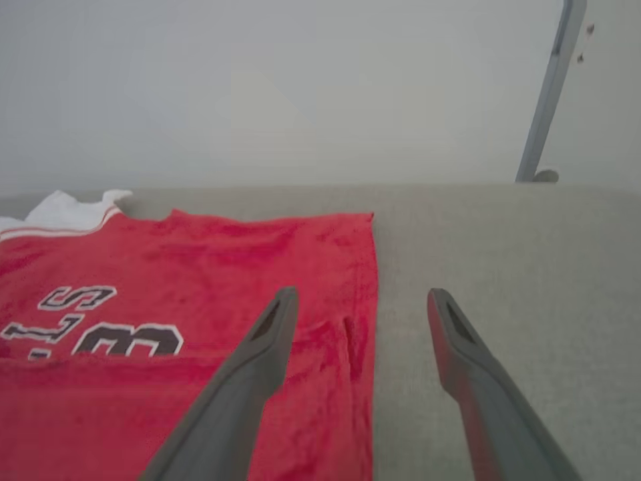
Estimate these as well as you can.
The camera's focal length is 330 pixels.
Relative to the camera, the point at (446, 193) sits at a depth of 344mm.
Relative to the camera, the point at (267, 236) sits at a depth of 303mm.
Relative to the camera, the point at (539, 351) sits at a depth of 199mm.
